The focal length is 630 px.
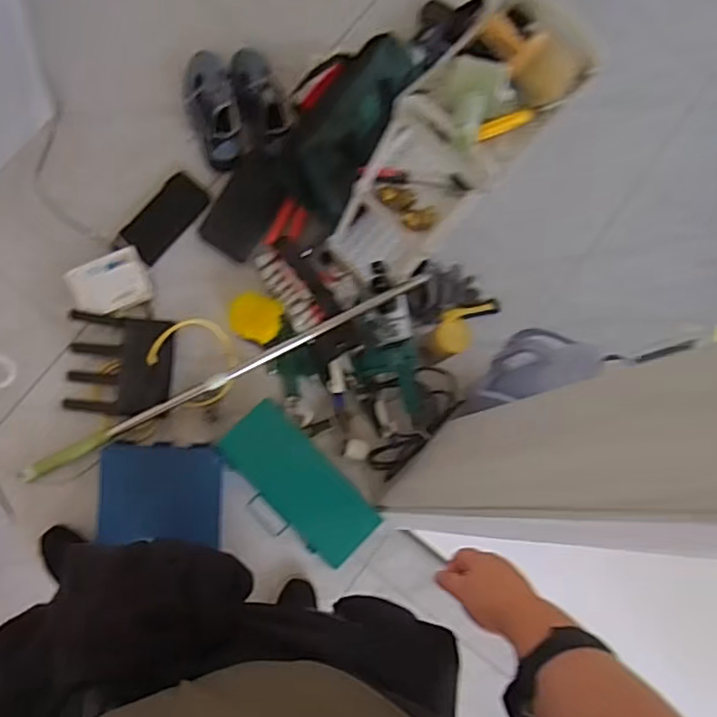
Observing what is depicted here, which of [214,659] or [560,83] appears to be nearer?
[214,659]

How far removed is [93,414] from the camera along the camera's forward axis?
124.4 centimetres

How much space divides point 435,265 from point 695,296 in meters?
0.74

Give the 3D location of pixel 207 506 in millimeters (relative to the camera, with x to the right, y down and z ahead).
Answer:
(-313, 307, 1250)

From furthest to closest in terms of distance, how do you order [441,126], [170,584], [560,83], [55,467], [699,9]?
[699,9] → [55,467] → [560,83] → [441,126] → [170,584]

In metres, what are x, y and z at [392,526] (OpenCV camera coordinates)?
(0.067, 0.353, 1.304)

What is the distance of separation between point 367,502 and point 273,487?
198 millimetres

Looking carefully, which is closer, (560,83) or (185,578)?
(185,578)

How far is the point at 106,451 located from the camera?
1.22 metres

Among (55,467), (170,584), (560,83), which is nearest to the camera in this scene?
(170,584)

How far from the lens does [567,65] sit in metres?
1.08

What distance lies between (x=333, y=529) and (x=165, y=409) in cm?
43.0

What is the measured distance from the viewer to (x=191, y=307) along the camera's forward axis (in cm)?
135.0

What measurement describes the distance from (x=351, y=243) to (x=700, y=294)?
0.97 m

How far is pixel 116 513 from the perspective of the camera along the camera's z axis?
1204 millimetres

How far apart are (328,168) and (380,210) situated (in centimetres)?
15.3

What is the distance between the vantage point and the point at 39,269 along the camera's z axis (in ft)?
4.16

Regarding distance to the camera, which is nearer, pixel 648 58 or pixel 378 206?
pixel 378 206

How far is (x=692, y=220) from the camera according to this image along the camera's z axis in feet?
5.96

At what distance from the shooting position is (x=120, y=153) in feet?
4.49

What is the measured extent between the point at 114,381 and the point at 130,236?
32.6 cm

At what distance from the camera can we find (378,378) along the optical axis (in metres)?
1.46

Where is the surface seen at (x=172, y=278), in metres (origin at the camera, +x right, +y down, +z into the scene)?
(-0.405, -0.169, 1.356)
